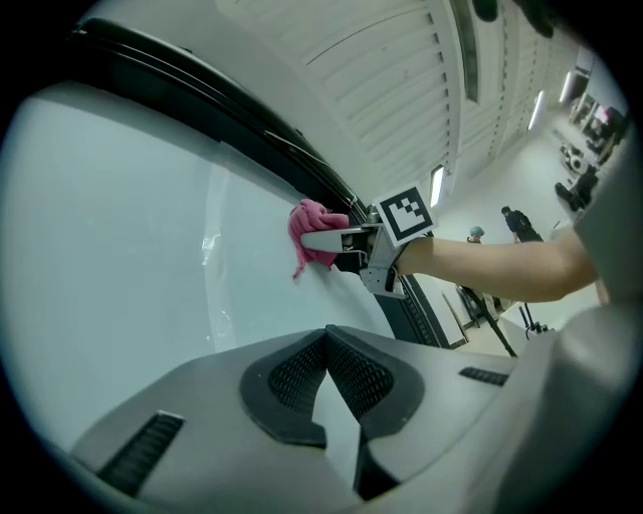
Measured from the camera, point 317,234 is 9 inches away.
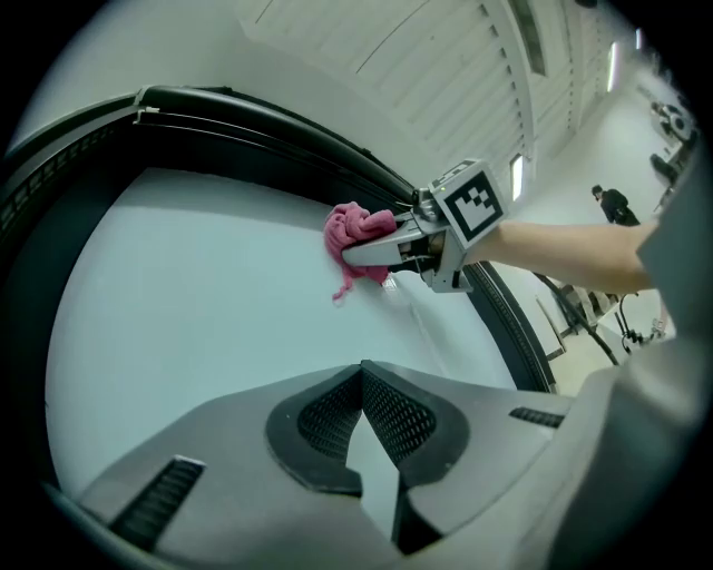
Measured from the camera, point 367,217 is 8 inches away.
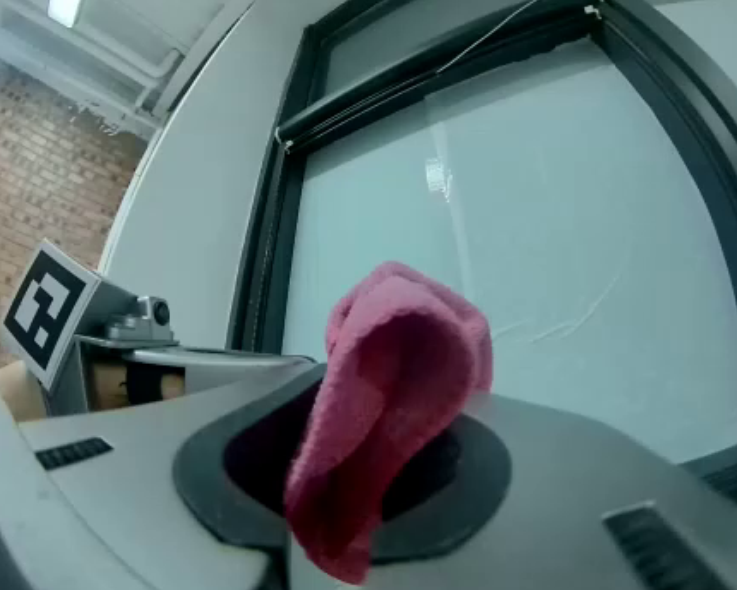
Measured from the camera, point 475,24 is 13 inches away.
